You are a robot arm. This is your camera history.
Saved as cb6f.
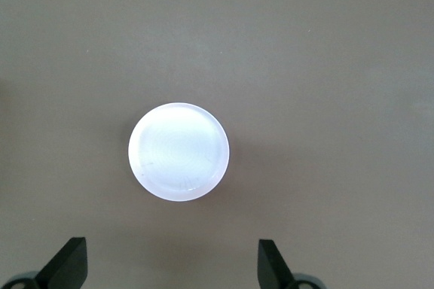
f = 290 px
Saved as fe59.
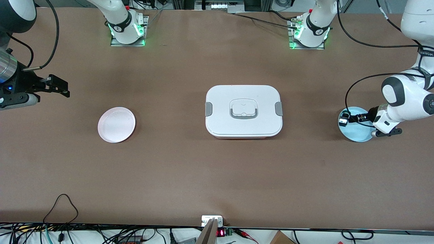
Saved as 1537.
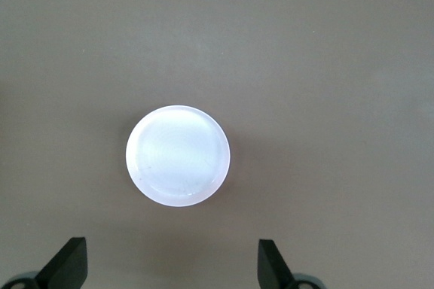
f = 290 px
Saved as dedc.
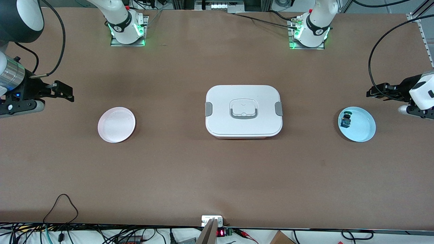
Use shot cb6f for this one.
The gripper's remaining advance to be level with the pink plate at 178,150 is 38.5 cm.
